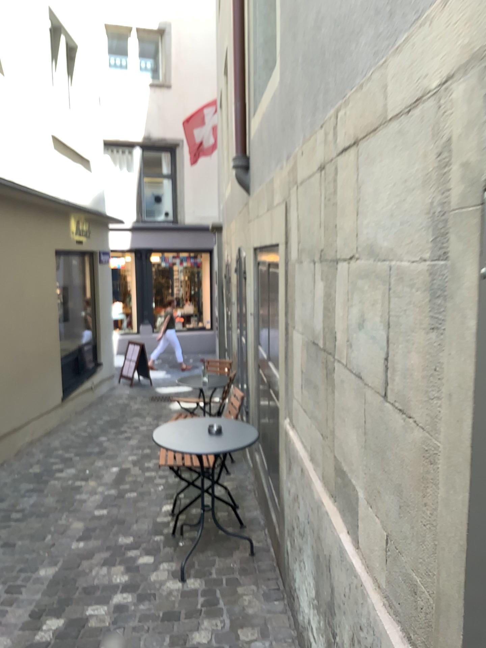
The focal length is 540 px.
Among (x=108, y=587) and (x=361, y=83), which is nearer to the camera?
(x=361, y=83)

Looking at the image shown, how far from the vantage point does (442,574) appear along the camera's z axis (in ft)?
2.98

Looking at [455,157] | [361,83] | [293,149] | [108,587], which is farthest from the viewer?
[108,587]

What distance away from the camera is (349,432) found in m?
1.51

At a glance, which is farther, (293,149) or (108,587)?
(108,587)

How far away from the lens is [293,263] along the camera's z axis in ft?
7.66

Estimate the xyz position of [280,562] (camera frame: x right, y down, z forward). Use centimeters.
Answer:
(18, 119, 268)

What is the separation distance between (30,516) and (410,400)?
11.6ft

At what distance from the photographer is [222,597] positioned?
8.73 feet

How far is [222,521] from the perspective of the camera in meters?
3.57

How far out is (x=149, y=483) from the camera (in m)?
4.48

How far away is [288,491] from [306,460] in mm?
464

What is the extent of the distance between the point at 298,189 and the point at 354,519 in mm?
1288

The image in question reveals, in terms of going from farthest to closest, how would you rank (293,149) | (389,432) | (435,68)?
(293,149)
(389,432)
(435,68)

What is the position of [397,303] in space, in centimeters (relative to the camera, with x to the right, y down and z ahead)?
(32, -4, 112)

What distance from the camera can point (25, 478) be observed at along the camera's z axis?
467cm

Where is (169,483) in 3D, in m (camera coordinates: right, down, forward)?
(-0.61, 1.33, 4.47)

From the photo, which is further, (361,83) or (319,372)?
(319,372)

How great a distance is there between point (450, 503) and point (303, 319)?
1.31m

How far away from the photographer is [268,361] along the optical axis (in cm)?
372

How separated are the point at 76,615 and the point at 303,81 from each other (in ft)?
8.47

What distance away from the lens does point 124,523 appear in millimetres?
3654

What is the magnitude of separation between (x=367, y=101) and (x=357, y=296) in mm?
473
